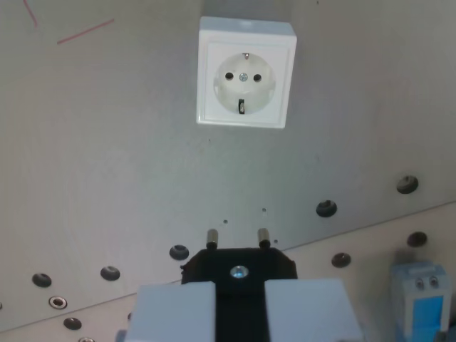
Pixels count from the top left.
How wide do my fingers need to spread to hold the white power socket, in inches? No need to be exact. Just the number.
2
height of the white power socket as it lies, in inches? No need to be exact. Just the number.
2
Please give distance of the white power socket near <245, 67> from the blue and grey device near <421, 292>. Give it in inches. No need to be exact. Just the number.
10
